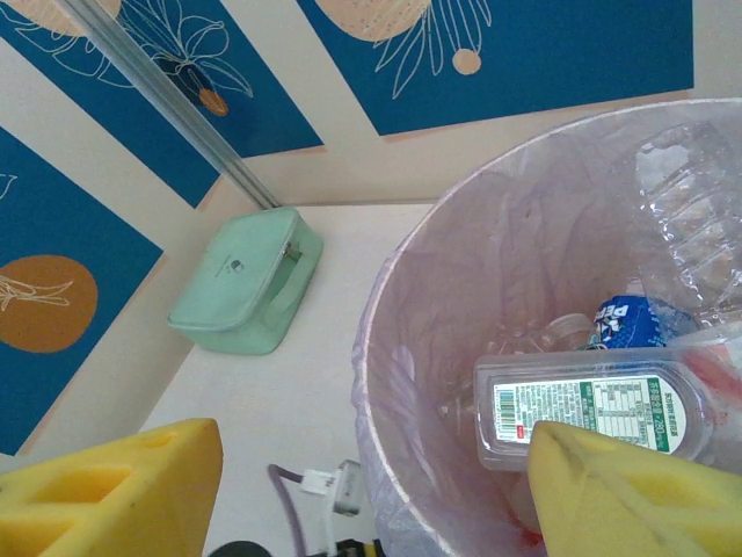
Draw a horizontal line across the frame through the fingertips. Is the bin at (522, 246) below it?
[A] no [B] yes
[A]
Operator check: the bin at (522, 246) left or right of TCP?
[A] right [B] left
[A]
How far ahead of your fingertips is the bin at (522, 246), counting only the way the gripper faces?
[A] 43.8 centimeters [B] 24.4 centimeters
[B]
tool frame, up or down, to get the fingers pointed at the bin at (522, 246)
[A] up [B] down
[B]
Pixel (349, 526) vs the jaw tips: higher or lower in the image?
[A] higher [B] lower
[B]
